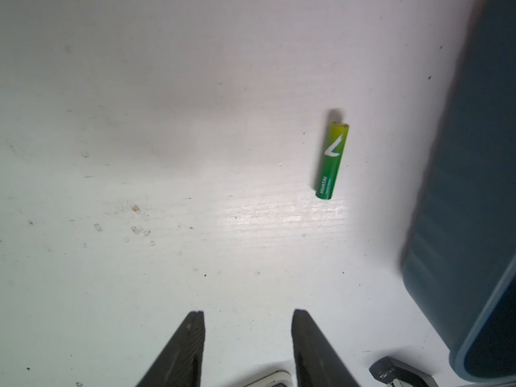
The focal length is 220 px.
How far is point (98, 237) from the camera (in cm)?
14.2
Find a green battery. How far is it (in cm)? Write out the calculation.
Location: (338, 130)
Edge pixels: (321, 198), (340, 123)
Apparent size = sqrt((340 - 321)^2 + (198 - 123)^2) = 77 px
Actual size ≈ 4.2 cm
Depth = focal length * actual size / apparent size = 220 * 4.2 / 77 = 12.0 cm
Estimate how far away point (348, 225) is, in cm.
16.0
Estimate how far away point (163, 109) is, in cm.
11.3
